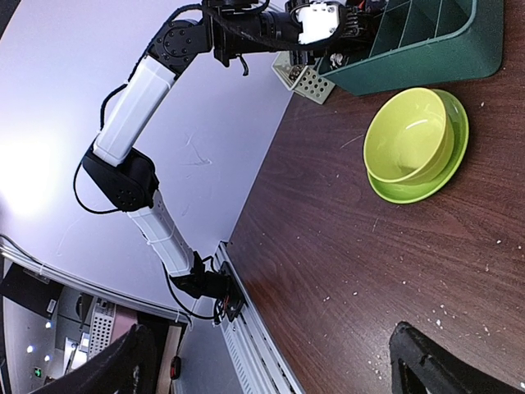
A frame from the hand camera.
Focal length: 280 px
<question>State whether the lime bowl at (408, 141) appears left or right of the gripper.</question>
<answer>Right</answer>
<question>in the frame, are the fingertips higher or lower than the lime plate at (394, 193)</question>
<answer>Lower</answer>
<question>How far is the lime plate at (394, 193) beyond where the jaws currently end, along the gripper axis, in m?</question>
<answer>Approximately 0.21 metres</answer>
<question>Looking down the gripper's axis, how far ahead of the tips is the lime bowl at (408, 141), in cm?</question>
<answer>Approximately 24 centimetres</answer>
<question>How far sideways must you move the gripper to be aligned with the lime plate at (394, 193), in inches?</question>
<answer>6 inches to the right</answer>
